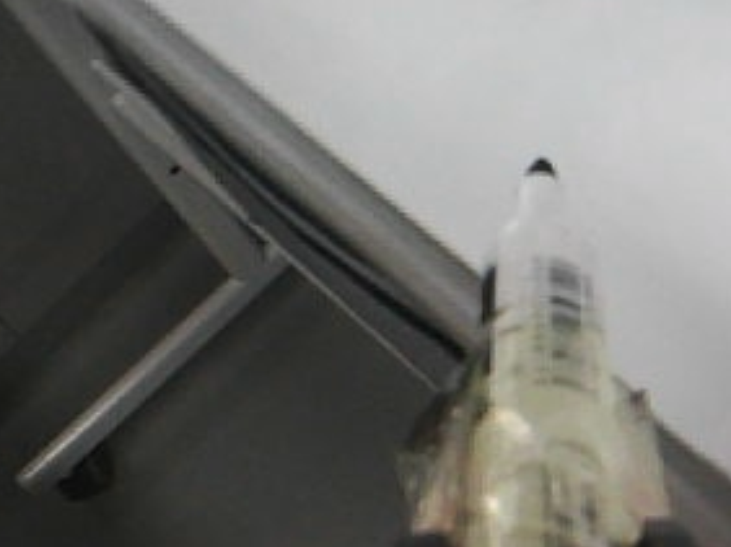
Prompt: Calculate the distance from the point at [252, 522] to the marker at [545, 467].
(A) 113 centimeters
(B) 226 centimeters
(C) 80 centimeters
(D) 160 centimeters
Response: A

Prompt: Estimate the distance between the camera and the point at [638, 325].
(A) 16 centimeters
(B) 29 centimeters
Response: B

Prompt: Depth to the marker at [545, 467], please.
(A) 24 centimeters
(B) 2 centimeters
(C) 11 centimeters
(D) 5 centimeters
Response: C

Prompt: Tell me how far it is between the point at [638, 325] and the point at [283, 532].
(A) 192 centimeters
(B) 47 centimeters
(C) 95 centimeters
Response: C

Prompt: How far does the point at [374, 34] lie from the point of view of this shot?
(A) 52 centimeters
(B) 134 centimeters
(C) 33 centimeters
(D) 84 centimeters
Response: C

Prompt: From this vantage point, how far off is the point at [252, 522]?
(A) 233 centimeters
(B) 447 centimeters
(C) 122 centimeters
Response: C

